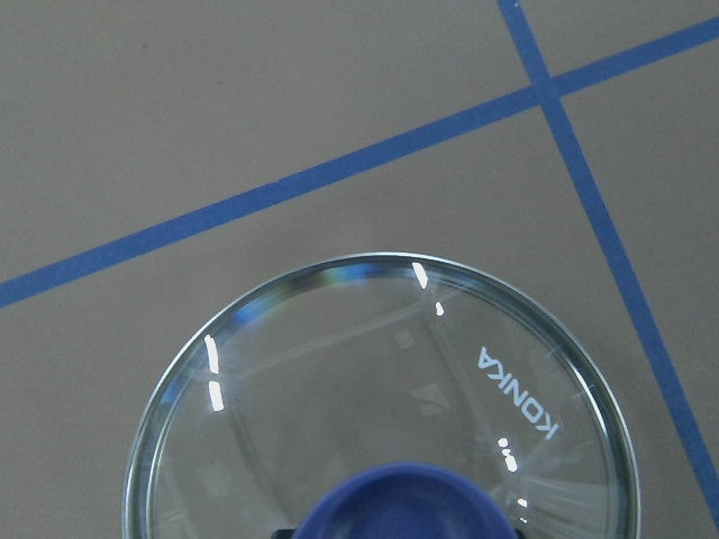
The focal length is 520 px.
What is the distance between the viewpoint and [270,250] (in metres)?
0.231

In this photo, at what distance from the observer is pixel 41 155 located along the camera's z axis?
22.8 centimetres

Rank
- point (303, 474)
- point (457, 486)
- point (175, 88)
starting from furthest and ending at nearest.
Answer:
point (175, 88) → point (303, 474) → point (457, 486)

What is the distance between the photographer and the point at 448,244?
9.30 inches

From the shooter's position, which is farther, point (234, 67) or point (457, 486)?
point (234, 67)

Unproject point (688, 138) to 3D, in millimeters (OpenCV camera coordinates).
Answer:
(156, -63, 247)

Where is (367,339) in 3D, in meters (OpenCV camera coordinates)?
(0.004, 0.028, 0.218)

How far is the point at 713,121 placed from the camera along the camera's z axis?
0.814 ft

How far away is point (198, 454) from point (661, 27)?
28.6cm

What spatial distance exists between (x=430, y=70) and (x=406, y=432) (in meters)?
0.163

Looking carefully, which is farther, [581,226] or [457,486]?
[581,226]

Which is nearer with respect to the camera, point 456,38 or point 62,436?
point 62,436

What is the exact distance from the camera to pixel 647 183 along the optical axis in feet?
0.800

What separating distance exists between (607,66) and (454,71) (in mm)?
73

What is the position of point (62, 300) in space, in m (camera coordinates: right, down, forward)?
(-0.128, 0.012, 0.225)

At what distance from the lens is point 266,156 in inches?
9.21

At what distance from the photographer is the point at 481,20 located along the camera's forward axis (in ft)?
0.800

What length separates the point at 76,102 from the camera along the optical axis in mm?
230

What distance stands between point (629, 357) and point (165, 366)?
0.208m

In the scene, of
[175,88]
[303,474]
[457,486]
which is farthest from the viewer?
[175,88]

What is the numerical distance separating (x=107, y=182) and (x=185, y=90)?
0.054 m

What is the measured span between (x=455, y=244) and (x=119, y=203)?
15.0cm

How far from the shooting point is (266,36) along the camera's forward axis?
9.34 inches
